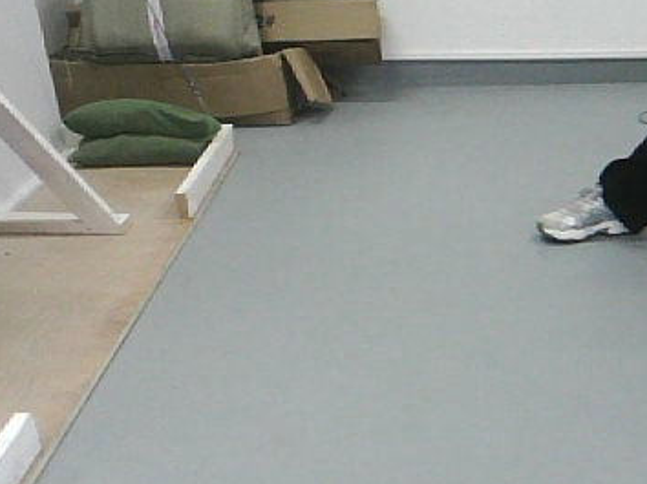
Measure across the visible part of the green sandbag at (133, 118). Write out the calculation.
Actual span ≈ 47.3 cm
Edge pixels: (64, 117), (214, 120)
Span in pixels = √((214 − 64)² + (120 − 117)²) = 150 px
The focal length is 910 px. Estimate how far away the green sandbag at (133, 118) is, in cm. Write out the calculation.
Depth = focal length × actual span / span in pixels = 910 × 47.3 / 150 = 287.0 cm
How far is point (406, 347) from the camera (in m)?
1.965
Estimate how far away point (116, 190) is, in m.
2.757
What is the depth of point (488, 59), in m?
3.782
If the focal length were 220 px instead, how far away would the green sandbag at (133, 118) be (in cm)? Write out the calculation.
Depth = focal length × actual span / span in pixels = 220 × 47.3 / 150 = 69.4 cm
